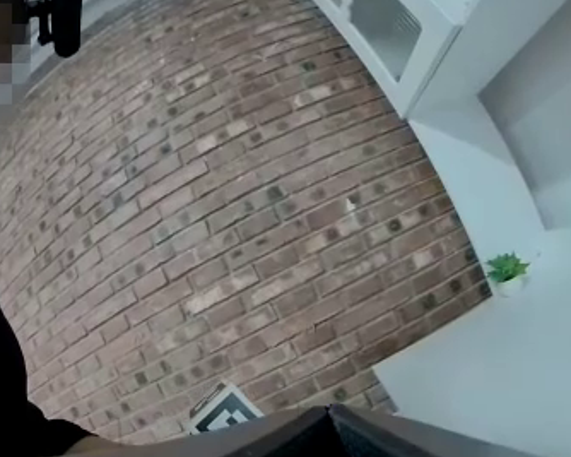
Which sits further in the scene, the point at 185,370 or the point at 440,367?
the point at 185,370

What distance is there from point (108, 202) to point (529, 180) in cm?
124.3

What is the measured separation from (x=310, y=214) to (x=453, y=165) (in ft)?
1.278

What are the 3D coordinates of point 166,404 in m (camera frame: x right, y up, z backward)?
(-0.382, -0.509, -0.648)

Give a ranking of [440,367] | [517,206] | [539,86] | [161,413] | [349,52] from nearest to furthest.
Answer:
[440,367] → [539,86] → [517,206] → [161,413] → [349,52]

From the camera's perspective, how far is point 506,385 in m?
0.221

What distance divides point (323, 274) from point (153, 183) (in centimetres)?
57.6

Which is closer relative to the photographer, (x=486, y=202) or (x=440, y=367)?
(x=440, y=367)

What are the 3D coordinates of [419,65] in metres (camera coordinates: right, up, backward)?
(0.246, 0.331, -0.439)

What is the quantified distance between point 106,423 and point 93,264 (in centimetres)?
53.6

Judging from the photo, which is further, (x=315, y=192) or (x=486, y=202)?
(x=315, y=192)

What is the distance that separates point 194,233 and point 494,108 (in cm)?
90.6

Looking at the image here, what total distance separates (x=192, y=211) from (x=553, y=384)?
84.6 centimetres

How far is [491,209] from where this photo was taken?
519 mm

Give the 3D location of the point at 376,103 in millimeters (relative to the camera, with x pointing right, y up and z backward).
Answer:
(267, 395, -749)

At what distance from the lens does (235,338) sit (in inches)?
26.15

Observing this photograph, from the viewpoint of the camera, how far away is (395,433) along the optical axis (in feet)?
0.212

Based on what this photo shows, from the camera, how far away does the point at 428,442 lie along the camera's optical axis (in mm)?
55

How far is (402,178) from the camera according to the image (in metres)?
0.698

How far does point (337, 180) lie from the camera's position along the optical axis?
715 mm

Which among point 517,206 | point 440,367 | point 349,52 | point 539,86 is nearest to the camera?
point 440,367

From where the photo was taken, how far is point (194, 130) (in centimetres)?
78.9

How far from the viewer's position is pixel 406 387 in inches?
14.05
